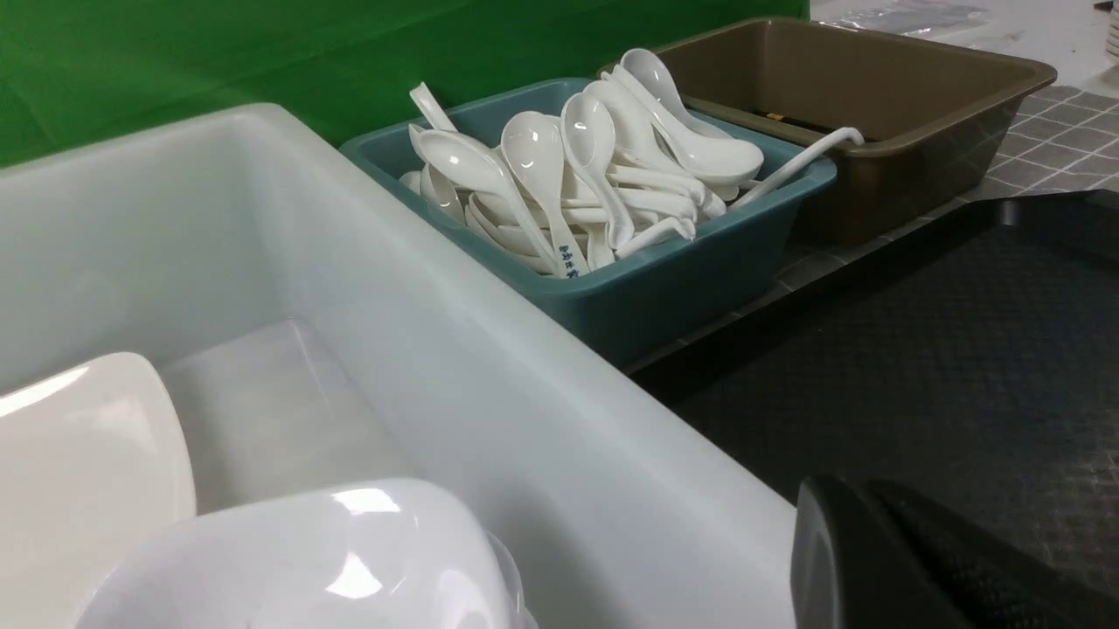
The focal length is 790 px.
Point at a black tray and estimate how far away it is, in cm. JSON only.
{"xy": [922, 374], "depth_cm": 44.6}
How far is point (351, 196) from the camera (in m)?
0.381
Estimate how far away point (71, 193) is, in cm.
46.4
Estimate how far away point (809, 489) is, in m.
0.111
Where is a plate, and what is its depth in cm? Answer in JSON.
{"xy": [363, 556], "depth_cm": 25.6}
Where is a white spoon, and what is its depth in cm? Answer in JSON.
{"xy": [588, 125], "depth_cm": 54.7}
